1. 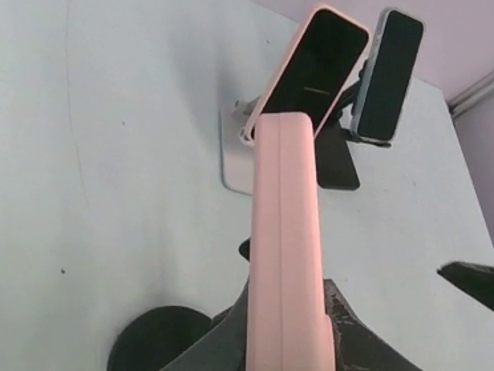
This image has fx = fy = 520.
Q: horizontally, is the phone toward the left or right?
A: right
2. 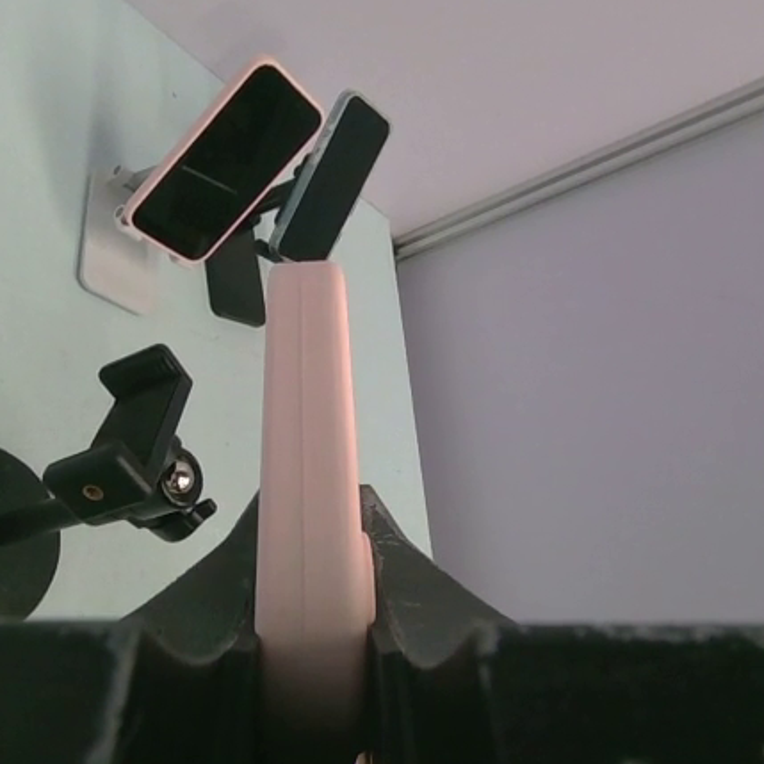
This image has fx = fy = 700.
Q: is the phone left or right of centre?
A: left
